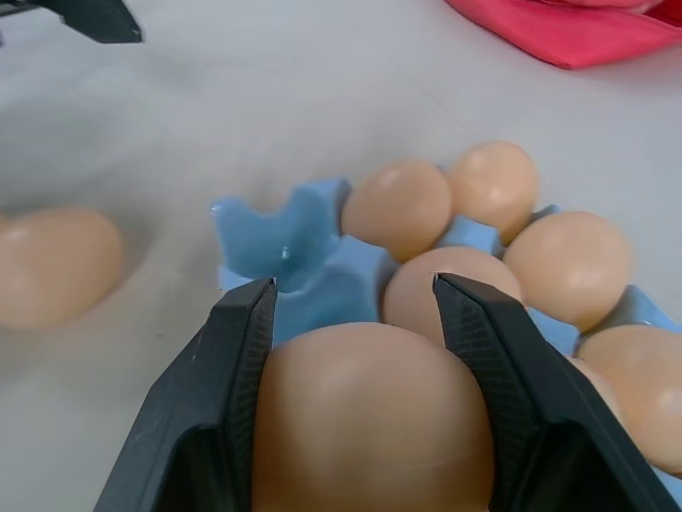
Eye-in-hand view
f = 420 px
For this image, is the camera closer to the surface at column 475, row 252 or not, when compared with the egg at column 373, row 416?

No

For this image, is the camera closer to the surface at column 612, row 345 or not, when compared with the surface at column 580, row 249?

Yes

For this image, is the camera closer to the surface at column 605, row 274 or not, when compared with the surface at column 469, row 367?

No

